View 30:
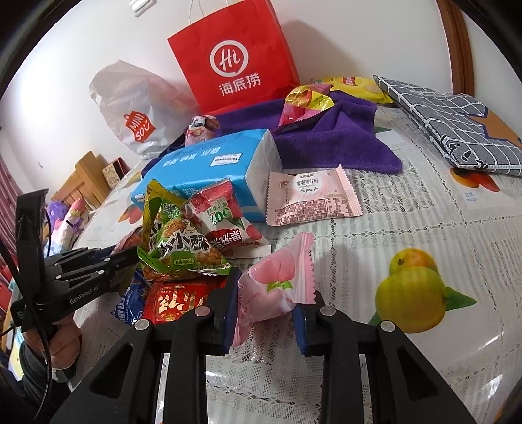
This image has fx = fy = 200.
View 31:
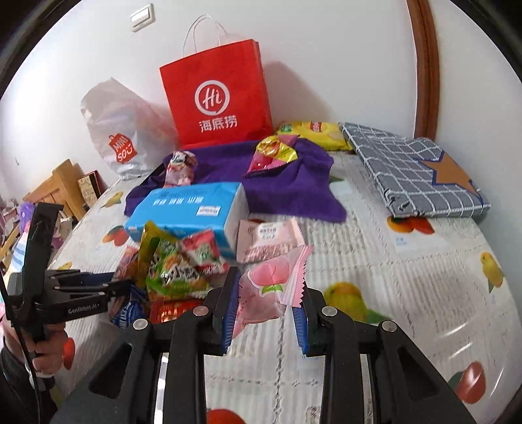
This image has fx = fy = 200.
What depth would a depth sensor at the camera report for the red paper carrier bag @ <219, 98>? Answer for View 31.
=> around 14.4 inches
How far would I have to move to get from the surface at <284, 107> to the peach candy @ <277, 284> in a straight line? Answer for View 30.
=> around 10.6 inches
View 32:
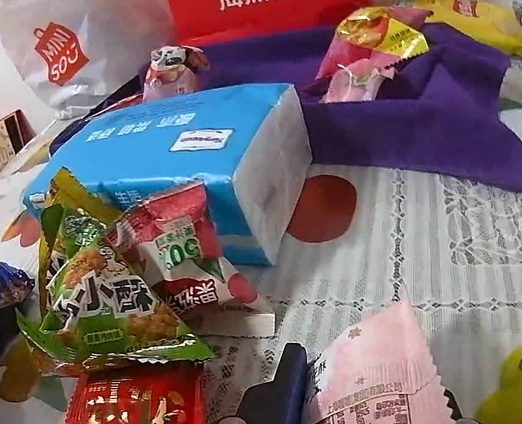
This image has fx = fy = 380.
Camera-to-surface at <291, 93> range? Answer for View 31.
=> around 17.8 inches
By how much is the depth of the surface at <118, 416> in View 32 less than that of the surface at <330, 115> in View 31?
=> 14.5 inches
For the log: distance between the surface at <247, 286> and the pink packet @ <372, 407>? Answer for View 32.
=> around 3.1 inches
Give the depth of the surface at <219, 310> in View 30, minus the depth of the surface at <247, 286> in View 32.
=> -2.6 inches
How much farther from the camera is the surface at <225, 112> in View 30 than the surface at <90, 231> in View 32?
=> 9.7 inches
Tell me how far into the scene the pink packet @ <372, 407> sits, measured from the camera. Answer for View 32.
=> around 2.8 inches
